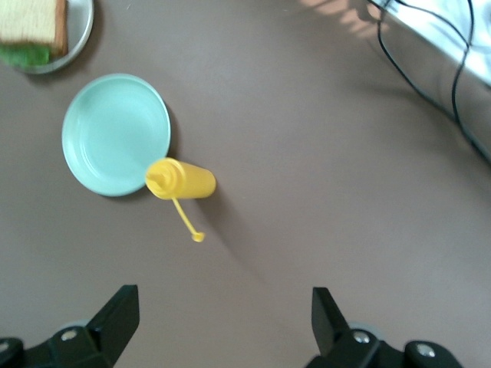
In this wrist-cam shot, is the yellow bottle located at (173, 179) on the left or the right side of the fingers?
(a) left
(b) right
a

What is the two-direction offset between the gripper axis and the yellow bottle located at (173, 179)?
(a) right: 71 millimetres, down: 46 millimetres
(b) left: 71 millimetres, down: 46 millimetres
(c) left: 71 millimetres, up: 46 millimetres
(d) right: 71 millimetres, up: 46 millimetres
c

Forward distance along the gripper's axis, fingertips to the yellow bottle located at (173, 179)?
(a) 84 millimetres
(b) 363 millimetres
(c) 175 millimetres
c

